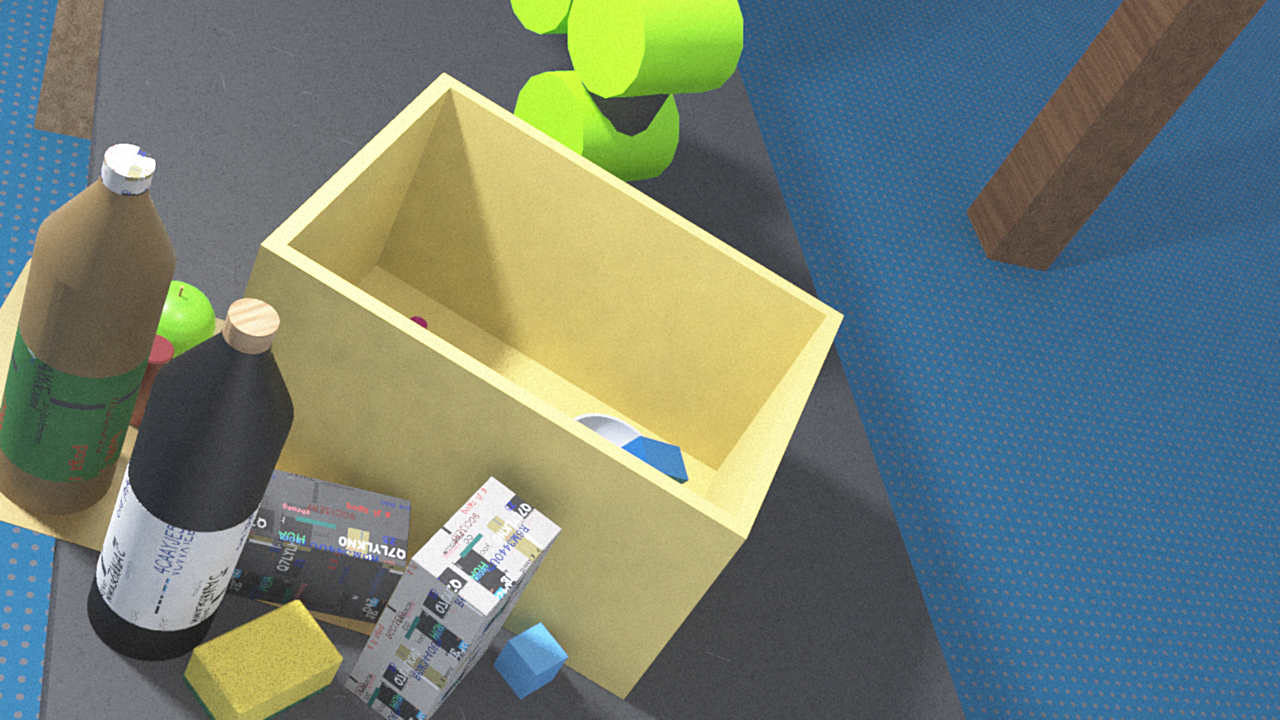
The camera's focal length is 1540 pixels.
(1) Give me the range from the camera to the spot at pixel (1236, 14). Measure in m. Roughly is fine. Format: JSON
Solution: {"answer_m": 3.3}
(2) What's the depth of the sponge at (263, 666) in this frame in m? Roughly is fine. Format: JSON
Solution: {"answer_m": 1.1}
(3) What's the length of the vector from the box at (324, 548) to the bottle at (84, 339) in m? Roughly is fine. Format: JSON
Solution: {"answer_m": 0.2}
